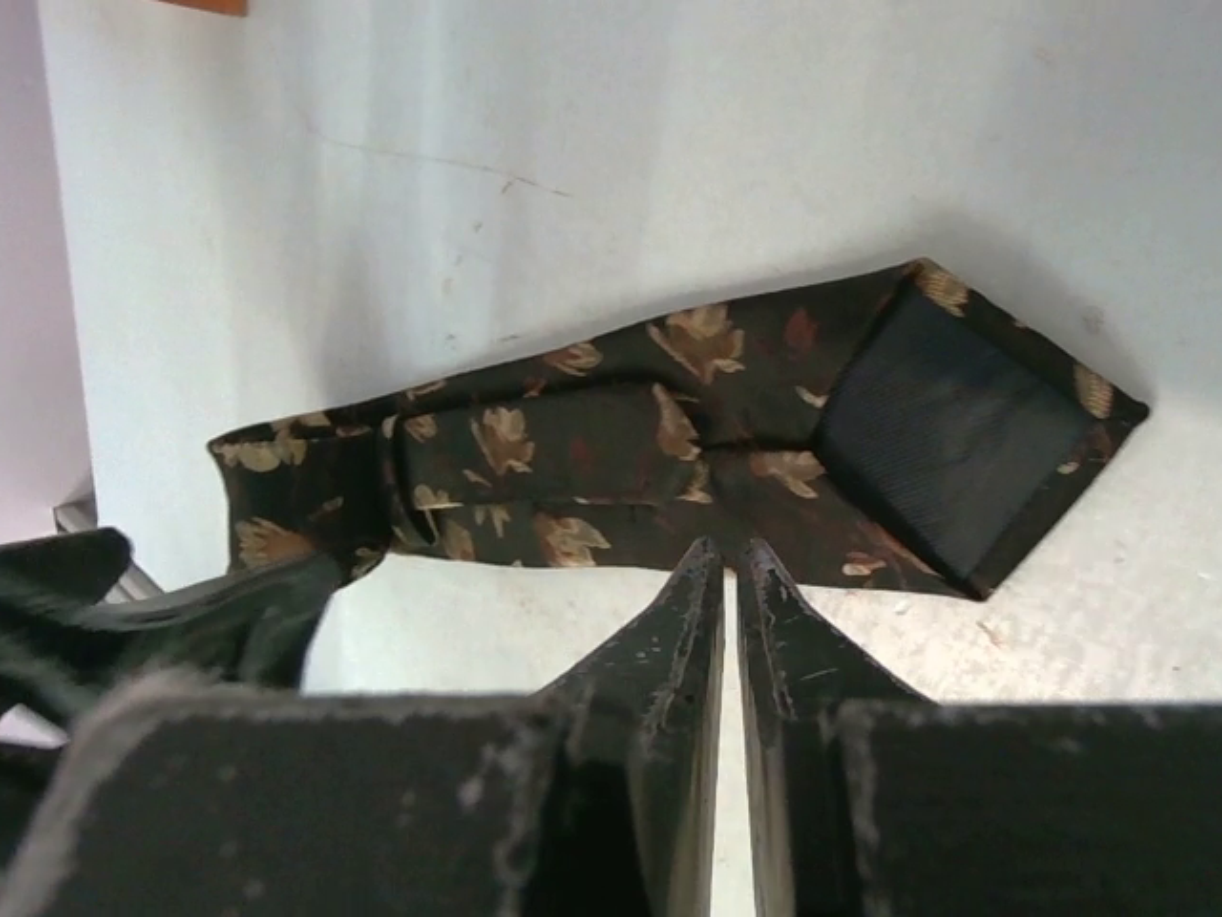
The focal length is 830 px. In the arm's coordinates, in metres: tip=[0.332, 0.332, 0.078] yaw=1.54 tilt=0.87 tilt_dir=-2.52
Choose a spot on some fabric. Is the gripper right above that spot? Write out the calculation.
Fabric: pixel (613, 447)
Going straight down, the gripper lands at: (878, 485)
Offset right in the image ≈ -0.082 m
Offset up in the image ≈ 0.000 m
Image right, in the arm's axes = (cos(yaw), sin(yaw)) = (cos(1.54), sin(1.54)) = (0.031, 1.000)
Image up, in the arm's axes = (-sin(yaw), cos(yaw)) = (-1.000, 0.031)
Move = offset right × image right + offset up × image up = -0.082 × (0.031, 1.000) + 0.000 × (-1.000, 0.031) = (-0.003, -0.082) m
Goal = tip + move = (0.332, 0.332) + (-0.003, -0.082) = (0.329, 0.250) m
Distance to move = √((-0.003)² + (-0.082)²) = 0.082 m
Lined up (within 0.02 m)? 0.082 ≥ 0.02, so no
